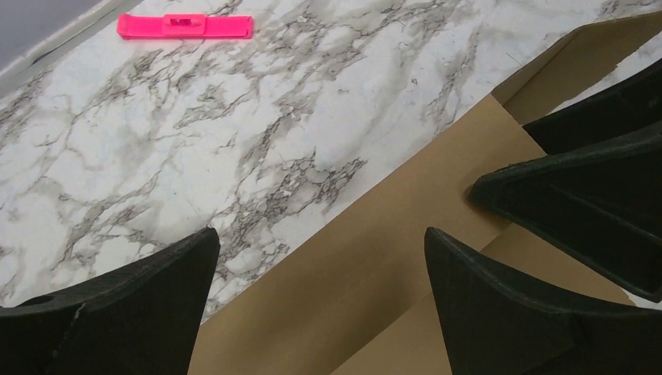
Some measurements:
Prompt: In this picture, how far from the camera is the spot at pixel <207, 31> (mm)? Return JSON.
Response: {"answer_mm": 405}

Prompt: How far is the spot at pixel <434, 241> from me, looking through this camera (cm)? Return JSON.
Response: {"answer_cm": 13.4}

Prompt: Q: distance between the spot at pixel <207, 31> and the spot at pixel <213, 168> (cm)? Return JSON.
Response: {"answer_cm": 16.2}

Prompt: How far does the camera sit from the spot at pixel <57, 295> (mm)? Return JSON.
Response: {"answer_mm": 81}

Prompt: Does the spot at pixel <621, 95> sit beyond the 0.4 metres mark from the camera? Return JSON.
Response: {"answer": false}

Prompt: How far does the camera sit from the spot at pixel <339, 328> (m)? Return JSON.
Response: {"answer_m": 0.167}

